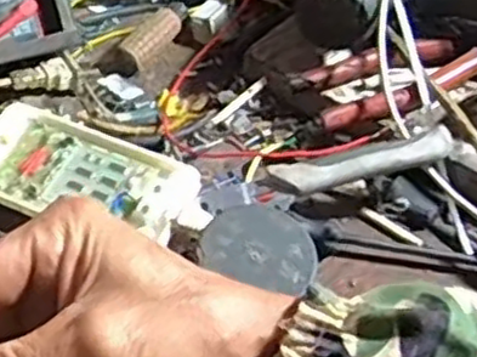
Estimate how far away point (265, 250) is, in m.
0.404
